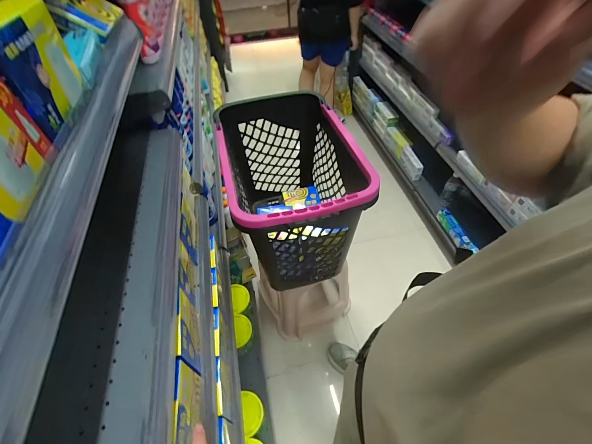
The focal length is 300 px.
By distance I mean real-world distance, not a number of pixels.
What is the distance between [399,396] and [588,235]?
19.1cm

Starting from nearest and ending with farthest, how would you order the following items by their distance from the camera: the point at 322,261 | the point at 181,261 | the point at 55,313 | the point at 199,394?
the point at 55,313
the point at 199,394
the point at 181,261
the point at 322,261

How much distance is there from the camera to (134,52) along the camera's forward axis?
51.5cm

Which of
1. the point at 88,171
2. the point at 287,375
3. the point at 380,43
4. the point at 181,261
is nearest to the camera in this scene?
the point at 88,171

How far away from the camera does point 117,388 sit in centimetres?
37.3

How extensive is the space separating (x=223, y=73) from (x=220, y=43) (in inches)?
10.48

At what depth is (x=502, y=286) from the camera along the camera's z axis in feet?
0.769

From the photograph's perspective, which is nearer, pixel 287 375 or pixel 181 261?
pixel 181 261

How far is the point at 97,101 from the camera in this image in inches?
14.68

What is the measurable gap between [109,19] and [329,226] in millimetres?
599

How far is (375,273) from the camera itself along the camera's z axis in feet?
5.801

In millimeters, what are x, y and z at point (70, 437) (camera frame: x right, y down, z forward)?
(-255, 245, 338)

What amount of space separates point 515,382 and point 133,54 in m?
0.650

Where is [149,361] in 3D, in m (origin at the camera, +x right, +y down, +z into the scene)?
(-0.194, 0.185, 0.395)

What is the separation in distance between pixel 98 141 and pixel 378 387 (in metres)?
0.414

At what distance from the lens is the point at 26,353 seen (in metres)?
0.204

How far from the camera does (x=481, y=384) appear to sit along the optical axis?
0.682ft

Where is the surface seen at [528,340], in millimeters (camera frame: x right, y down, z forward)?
(151, 77, 193)

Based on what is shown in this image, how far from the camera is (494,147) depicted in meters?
0.280

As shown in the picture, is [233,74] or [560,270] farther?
[233,74]

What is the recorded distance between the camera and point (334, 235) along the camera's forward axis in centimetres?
83.7

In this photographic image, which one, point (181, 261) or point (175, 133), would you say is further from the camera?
point (175, 133)

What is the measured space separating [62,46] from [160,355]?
15.46 inches
